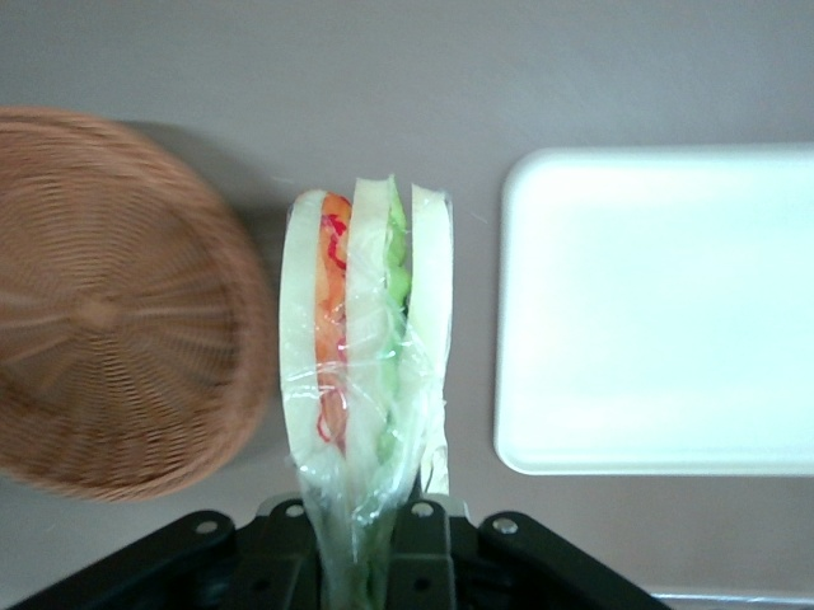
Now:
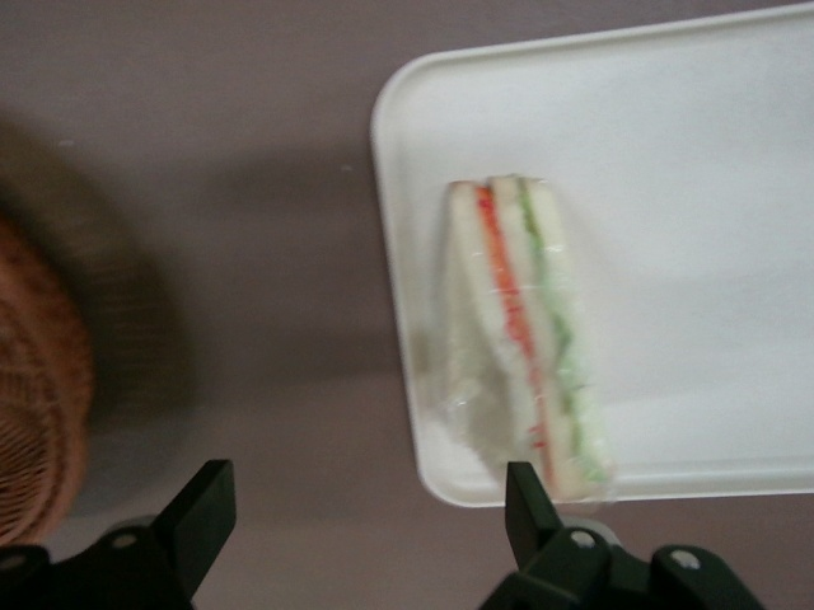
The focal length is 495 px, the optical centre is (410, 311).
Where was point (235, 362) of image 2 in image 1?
hidden
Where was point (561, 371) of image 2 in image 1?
moved
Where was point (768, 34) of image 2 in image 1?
[759, 169]
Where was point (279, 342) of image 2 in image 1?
hidden
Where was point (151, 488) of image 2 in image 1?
[276, 448]
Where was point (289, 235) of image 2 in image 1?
hidden
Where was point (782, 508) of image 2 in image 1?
[750, 489]
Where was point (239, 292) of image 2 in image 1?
hidden
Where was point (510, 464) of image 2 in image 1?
on the gripper
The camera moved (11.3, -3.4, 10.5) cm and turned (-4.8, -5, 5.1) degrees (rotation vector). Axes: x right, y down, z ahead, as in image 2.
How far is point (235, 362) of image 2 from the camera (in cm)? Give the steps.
In image 1: hidden, so can't triangulate
Depth by eye ≈ 30.3 cm
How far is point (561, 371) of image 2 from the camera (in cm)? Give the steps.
In image 1: it moved, so can't triangulate
Depth by eye ≈ 21.2 cm
